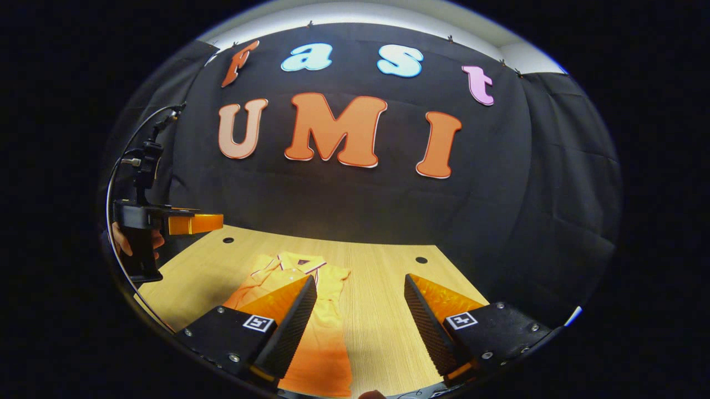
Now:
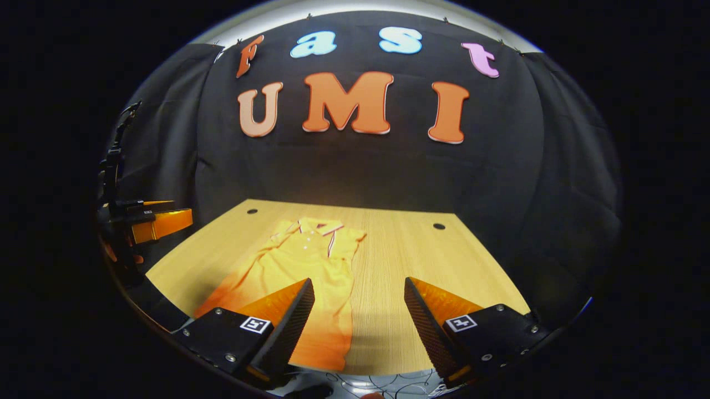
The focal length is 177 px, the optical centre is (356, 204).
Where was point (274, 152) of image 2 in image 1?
[252, 177]
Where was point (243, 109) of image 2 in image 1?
[223, 125]
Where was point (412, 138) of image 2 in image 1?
[399, 173]
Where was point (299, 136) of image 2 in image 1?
[280, 163]
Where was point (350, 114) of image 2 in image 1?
[337, 144]
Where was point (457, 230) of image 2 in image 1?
[440, 263]
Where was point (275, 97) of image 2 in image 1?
[258, 115]
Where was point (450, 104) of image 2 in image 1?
[441, 136]
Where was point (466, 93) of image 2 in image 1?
[458, 124]
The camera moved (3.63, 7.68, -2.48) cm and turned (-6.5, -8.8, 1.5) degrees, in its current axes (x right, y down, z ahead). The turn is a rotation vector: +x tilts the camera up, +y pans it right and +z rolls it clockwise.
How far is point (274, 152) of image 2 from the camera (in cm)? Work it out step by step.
Same point in image 1: (252, 177)
Lens distortion: too large to triangulate
Depth: about 71.5 cm
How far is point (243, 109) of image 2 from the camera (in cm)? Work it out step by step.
Same point in image 1: (223, 125)
Lens distortion: too large to triangulate
Depth: about 60.9 cm
